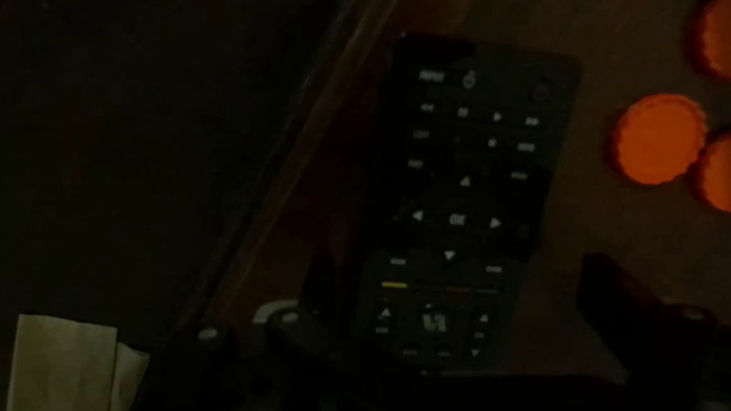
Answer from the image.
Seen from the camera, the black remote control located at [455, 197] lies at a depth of 0.139 m.
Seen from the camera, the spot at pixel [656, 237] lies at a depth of 0.178 m.
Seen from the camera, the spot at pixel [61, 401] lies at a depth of 0.479 m.
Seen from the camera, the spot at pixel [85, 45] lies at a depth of 0.367 m.
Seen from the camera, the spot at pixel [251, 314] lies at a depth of 0.169 m.
